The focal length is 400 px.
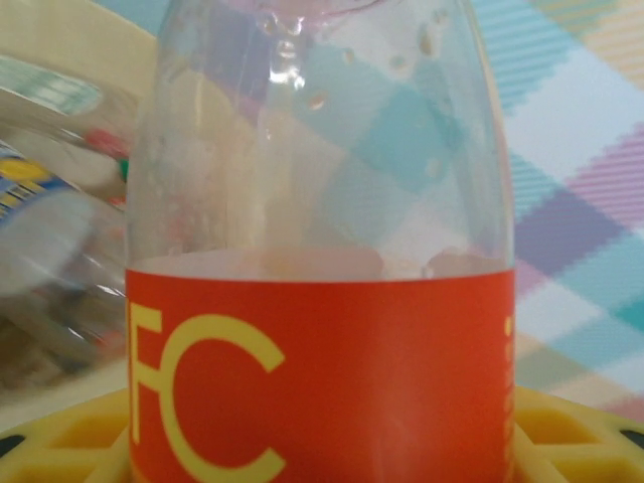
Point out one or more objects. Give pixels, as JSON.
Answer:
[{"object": "red-labelled bottle", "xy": [320, 303]}]

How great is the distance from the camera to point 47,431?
62mm

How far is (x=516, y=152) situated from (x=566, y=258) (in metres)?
0.14

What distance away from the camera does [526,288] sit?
44.8 centimetres

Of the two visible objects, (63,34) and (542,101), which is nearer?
(63,34)

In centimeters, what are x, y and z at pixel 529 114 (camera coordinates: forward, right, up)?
(32.1, 17.5, 10.5)

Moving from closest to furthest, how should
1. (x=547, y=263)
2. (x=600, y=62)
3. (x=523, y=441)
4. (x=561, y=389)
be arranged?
(x=523, y=441), (x=600, y=62), (x=547, y=263), (x=561, y=389)

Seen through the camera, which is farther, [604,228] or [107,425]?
[604,228]

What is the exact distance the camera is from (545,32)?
0.28 m

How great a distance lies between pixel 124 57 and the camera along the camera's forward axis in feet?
0.87

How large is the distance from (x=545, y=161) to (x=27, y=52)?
0.41 meters

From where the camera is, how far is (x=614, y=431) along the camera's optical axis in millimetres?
64

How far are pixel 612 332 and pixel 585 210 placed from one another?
197mm

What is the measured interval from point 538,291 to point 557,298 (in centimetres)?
2.4

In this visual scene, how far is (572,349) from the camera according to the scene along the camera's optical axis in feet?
1.65

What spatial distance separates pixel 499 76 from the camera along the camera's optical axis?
0.31 m

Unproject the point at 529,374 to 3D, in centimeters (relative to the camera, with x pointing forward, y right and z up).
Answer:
(55.3, 30.2, -18.6)

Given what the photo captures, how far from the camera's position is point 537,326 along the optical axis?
486 millimetres
